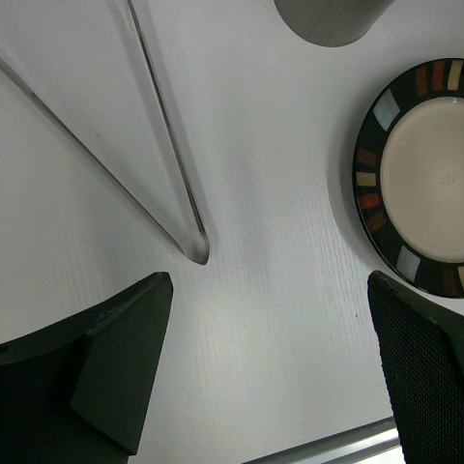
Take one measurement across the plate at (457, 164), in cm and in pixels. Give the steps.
Actual span ≈ 22.1 cm
Opposite edges: (456, 59), (456, 297)
Apparent span = 297 - 59 = 238 px
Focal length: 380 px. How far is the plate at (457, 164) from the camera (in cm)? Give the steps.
Distance from the camera = focal length · actual span / apparent span = 380 · 22.1 / 238 = 35.3 cm
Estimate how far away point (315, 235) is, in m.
0.344
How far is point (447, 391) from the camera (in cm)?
8.3
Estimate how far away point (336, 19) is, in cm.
30.6
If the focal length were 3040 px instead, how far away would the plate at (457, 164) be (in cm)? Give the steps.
Distance from the camera = focal length · actual span / apparent span = 3040 · 22.1 / 238 = 282.3 cm
